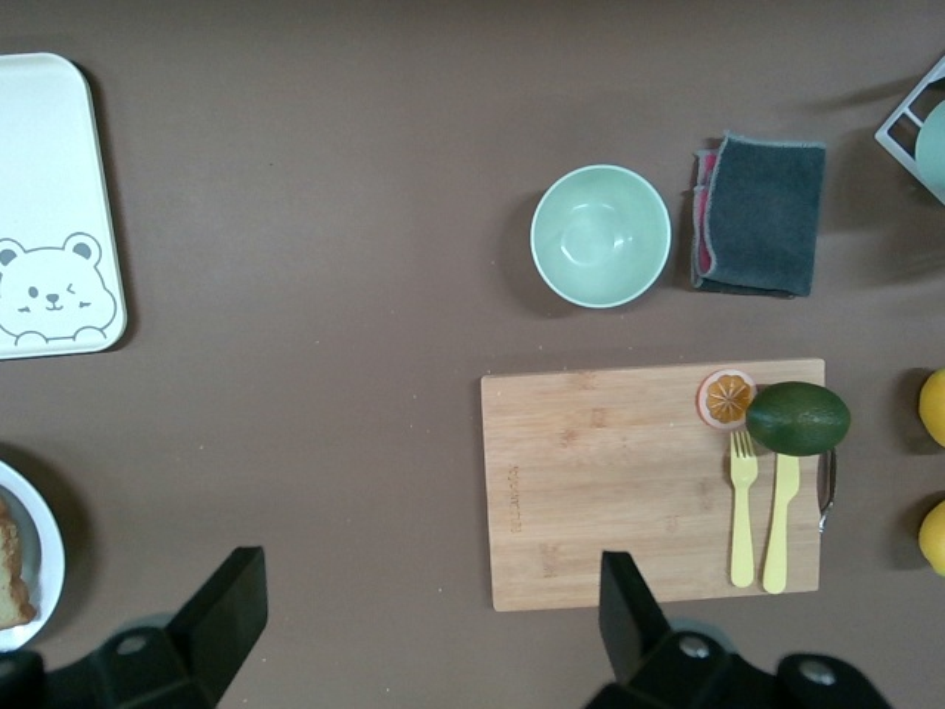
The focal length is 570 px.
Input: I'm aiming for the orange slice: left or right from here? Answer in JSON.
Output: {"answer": "right"}
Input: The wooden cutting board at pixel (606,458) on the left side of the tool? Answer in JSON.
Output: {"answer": false}
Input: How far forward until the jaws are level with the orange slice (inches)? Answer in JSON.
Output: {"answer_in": 14.7}
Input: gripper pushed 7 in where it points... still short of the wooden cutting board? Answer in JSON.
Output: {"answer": true}
